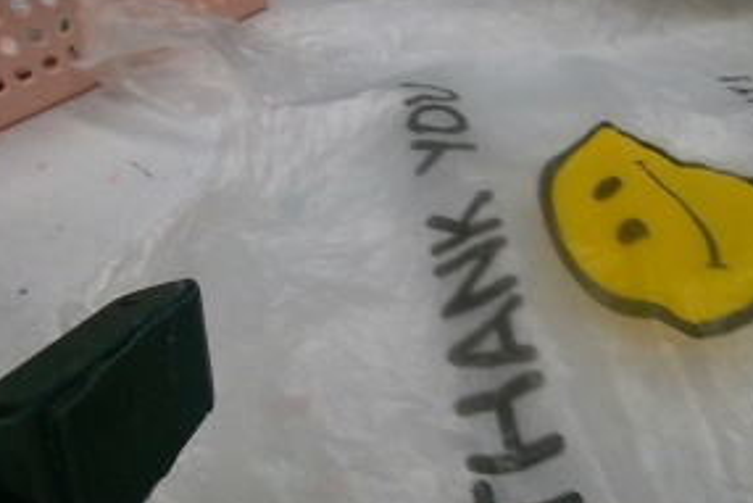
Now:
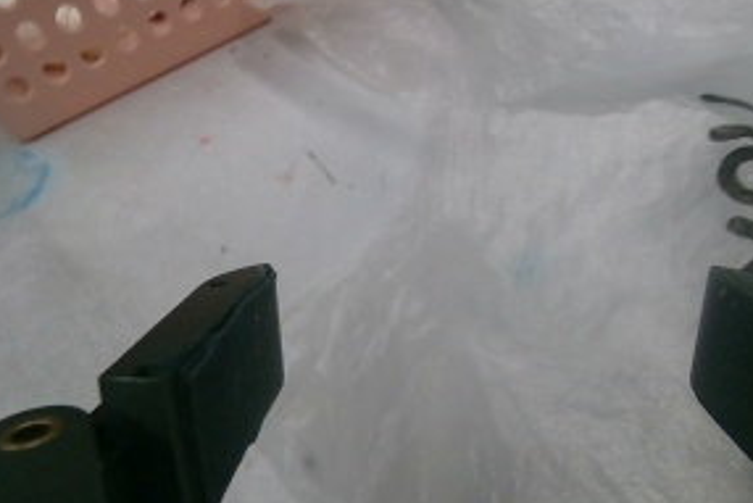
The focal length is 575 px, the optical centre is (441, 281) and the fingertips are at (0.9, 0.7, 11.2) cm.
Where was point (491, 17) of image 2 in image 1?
[262, 57]
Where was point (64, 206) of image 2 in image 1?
out of view
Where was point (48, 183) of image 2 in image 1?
out of view
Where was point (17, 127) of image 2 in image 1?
out of view
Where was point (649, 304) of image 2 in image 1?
[361, 196]
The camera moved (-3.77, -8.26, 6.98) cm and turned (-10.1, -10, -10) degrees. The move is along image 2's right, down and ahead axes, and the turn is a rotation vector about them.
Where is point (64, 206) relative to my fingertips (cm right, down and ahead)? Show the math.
In image 1: out of view, so can't triangulate
Depth ~ 20.8 cm
Right of the camera ~ -13.8 cm
Down from the camera ~ -2.8 cm
From the fingertips = (right, down, depth) - fingertips = (-13.8, -2.8, 20.8) - (0.9, 0.7, 11.2) = (-14.7, -3.5, 9.6) cm
Is that point where the fingertips would close? no
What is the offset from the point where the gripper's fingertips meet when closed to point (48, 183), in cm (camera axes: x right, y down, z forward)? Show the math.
In image 1: out of view, so can't triangulate
Depth ~ 21.7 cm
Right of the camera ~ -15.0 cm
Down from the camera ~ -3.8 cm
From the fingertips = (right, down, depth) - fingertips = (-15.0, -3.8, 21.7) - (0.9, 0.7, 11.2) = (-15.9, -4.5, 10.5) cm
Is that point where the fingertips would close? no
